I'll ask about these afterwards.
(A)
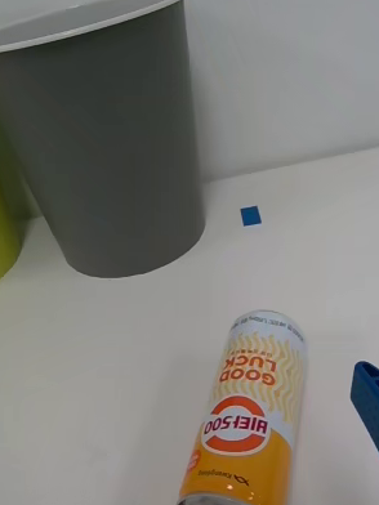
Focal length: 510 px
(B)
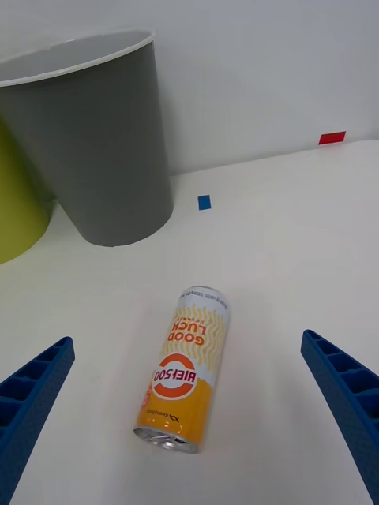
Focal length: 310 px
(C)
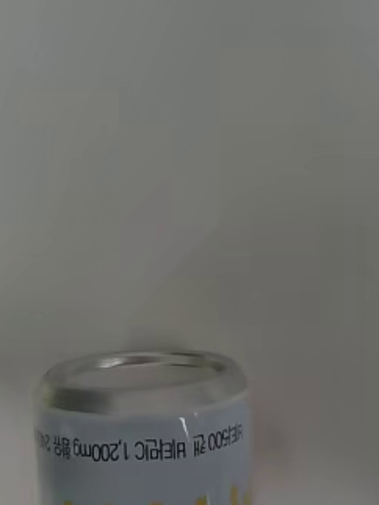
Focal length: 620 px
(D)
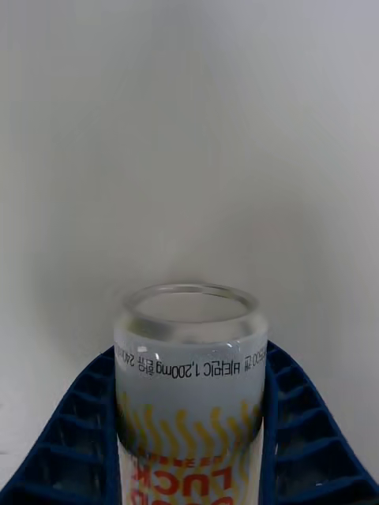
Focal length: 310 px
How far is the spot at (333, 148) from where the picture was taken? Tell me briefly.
Somewhere near 12.3 cm.
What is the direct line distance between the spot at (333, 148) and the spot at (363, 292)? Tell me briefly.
Best guess: 6.1 cm.
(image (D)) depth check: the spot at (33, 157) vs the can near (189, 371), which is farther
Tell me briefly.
The spot at (33, 157) sits farther back.
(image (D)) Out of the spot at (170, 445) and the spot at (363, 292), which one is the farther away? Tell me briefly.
Looks like the spot at (363, 292).
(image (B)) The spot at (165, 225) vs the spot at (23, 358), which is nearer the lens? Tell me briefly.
The spot at (23, 358), I think.
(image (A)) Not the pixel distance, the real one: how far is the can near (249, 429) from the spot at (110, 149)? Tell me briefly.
My estimate is 24.8 cm.
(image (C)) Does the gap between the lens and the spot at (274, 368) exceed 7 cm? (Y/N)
Y.
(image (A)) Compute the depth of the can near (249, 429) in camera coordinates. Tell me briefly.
Maybe 26.6 cm.
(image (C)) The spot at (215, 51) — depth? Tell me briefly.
I'd say 17.0 cm.
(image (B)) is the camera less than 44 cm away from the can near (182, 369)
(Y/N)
Y.
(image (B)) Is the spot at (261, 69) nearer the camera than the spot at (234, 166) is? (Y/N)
Y.
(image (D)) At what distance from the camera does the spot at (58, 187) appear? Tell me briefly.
It's 13.0 cm away.
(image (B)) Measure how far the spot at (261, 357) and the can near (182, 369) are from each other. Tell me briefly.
Best guess: 9.0 cm.
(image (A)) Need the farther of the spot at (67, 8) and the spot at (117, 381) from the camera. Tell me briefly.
The spot at (67, 8).
